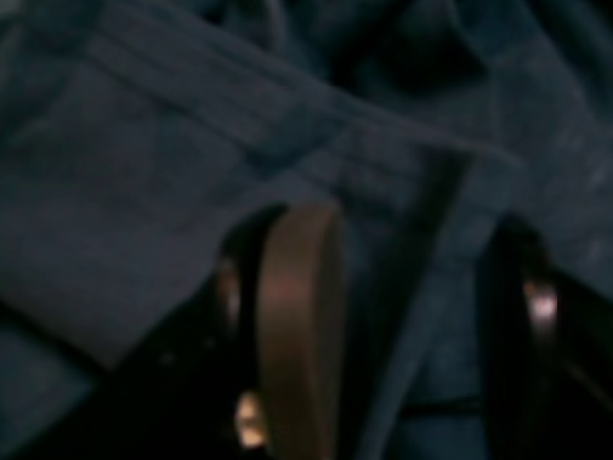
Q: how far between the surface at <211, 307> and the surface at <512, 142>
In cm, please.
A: 9.4 centimetres.
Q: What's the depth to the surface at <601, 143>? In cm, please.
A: 14.6 centimetres.
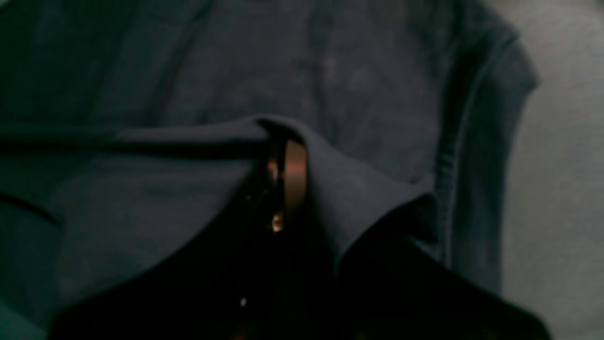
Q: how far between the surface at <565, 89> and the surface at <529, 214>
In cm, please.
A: 6.0 centimetres.
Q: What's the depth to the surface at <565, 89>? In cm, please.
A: 11.6 centimetres.
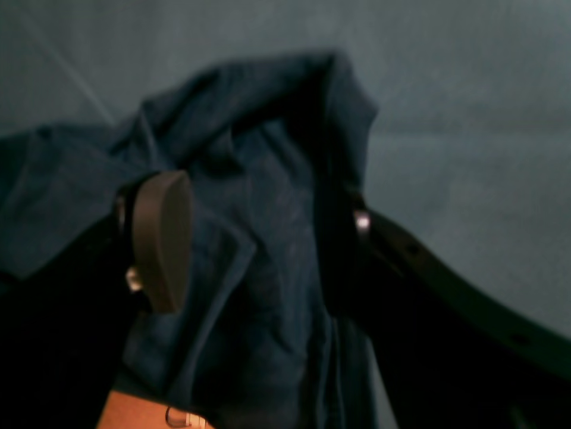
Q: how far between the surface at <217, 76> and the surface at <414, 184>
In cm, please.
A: 11.1 centimetres.
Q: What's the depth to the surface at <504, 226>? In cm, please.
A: 16.5 centimetres.
